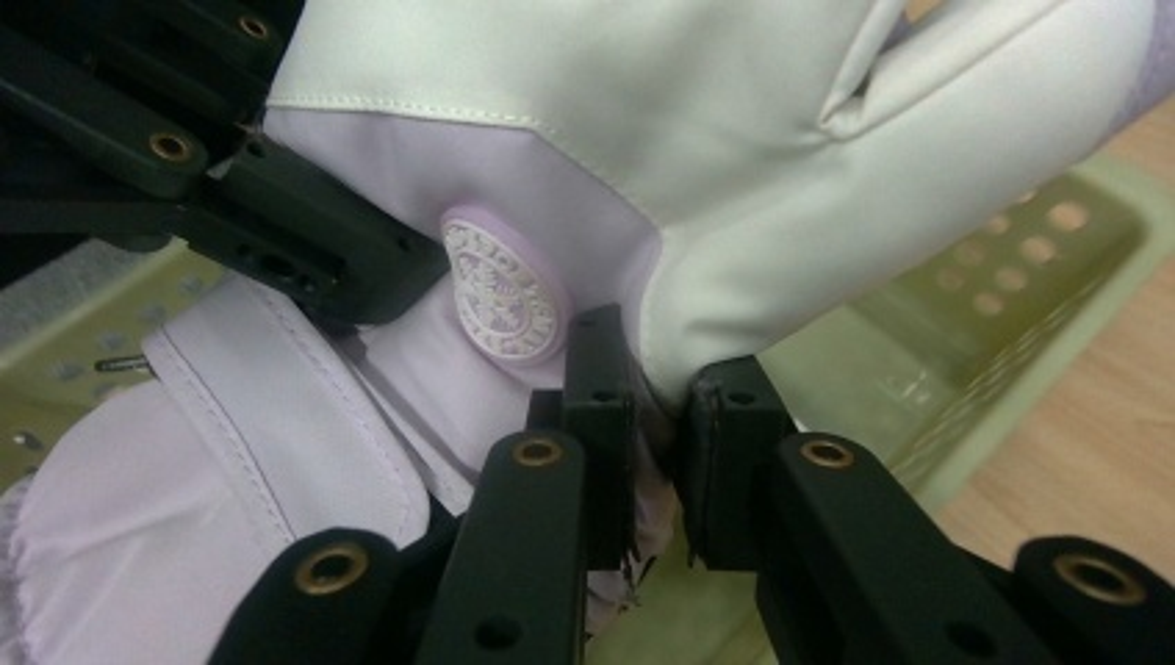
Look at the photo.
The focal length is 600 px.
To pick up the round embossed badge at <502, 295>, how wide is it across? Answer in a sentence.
The true width of the round embossed badge at <502, 295> is 1.7 cm.
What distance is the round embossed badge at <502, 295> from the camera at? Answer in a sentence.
The range from the camera to the round embossed badge at <502, 295> is 9.5 cm.
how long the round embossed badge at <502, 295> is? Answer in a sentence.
End to end, the round embossed badge at <502, 295> spans about 2.8 cm.
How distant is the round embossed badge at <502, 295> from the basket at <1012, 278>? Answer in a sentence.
Taking depth into account, the basket at <1012, 278> and the round embossed badge at <502, 295> are 19.0 cm apart.
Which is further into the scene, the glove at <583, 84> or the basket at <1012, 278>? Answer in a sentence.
In this photo, of the glove at <583, 84> and the basket at <1012, 278>, the more distant one is the basket.
